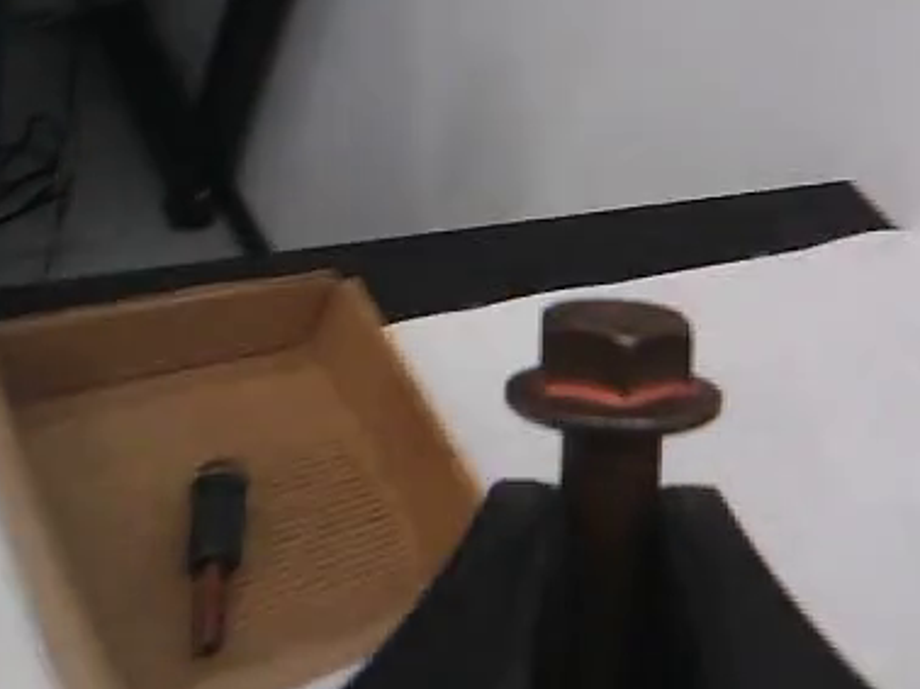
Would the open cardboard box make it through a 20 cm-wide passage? Yes.
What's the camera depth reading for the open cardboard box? 48.4 cm.
